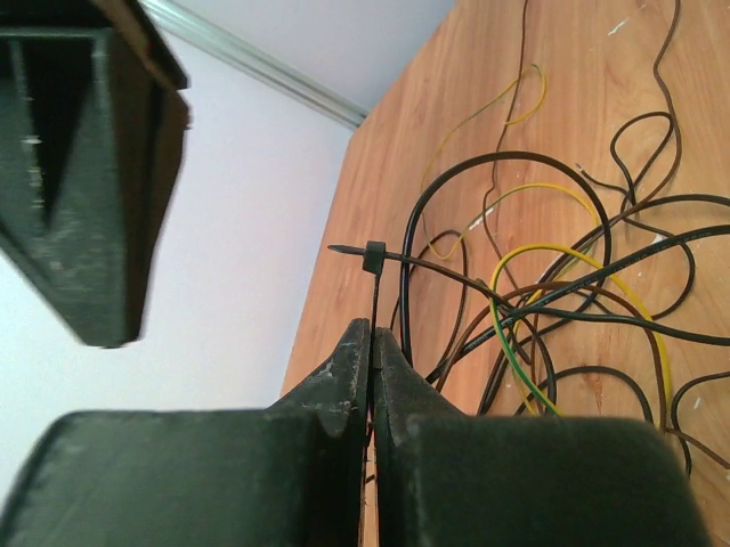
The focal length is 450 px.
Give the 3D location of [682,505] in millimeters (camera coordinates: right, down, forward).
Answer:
(21, 16, 30)

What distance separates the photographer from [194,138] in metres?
0.71

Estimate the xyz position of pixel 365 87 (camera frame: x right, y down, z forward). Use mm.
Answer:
(-12, -344, 802)

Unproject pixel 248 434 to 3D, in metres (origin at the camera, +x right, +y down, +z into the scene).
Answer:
(-0.009, 0.012, 0.033)

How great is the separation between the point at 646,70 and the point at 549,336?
15.3cm

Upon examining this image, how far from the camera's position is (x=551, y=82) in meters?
0.31

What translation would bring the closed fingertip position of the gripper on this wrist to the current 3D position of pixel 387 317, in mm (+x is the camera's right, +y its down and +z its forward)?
(15, 18, 258)

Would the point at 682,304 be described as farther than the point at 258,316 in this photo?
No

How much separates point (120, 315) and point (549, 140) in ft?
0.89

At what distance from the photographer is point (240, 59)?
77.7cm

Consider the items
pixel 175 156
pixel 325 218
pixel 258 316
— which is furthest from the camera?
pixel 325 218

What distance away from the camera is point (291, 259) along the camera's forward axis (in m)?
0.72

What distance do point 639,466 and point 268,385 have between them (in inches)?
25.73

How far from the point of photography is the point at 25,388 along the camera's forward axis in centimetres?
51.6

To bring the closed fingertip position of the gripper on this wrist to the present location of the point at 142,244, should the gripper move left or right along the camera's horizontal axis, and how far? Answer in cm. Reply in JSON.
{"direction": "left", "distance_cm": 6.4}

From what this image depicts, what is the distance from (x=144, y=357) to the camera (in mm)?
584

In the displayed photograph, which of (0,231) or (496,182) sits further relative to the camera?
(496,182)

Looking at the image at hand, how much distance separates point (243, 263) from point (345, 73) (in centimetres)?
38.5

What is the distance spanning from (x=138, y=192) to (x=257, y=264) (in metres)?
0.58

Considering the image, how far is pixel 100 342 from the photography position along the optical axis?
0.11 m

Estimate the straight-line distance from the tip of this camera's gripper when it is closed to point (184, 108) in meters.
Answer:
0.10

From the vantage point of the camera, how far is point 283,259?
71.9 cm

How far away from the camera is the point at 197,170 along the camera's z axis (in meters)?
0.70

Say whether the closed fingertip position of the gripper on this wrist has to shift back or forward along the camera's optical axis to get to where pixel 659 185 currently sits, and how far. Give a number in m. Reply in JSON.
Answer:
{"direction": "forward", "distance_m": 0.042}

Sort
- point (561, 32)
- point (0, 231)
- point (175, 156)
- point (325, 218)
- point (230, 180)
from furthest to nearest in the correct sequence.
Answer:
point (325, 218) > point (230, 180) > point (561, 32) > point (175, 156) > point (0, 231)

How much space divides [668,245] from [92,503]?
202 mm

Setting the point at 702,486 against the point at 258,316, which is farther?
the point at 258,316
